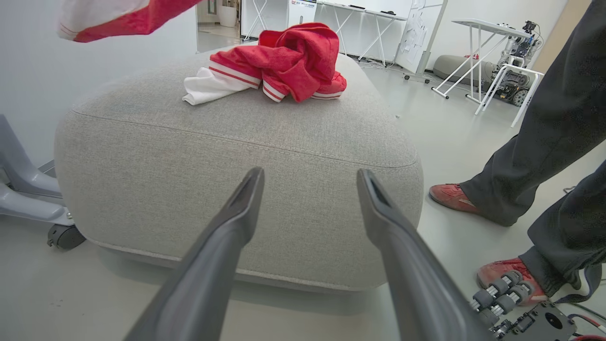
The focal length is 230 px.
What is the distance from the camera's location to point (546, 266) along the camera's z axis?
0.474 m

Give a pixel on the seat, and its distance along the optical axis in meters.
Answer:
(237, 141), 0.288 meters

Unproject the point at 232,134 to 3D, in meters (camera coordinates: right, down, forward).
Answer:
(-0.088, -0.037, 0.291)

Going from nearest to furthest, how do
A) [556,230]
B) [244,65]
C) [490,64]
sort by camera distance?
[244,65], [556,230], [490,64]

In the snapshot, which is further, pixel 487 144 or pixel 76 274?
pixel 487 144

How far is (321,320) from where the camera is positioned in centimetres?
42.8

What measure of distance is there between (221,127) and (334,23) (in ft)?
11.709

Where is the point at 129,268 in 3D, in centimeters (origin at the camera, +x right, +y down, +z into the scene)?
(-34.3, 20.7, 44.5)

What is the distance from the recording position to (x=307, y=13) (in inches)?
112.70

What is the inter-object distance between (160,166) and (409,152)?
1.077 ft

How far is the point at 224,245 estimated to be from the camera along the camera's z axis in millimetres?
70

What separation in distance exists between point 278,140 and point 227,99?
10.5cm

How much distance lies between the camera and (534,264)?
1.608 ft

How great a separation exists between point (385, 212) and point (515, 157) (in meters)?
0.760

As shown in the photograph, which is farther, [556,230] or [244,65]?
[556,230]

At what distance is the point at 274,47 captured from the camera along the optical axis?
34.6 centimetres

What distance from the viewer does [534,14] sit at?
102.86 inches

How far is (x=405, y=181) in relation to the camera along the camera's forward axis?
11.98 inches
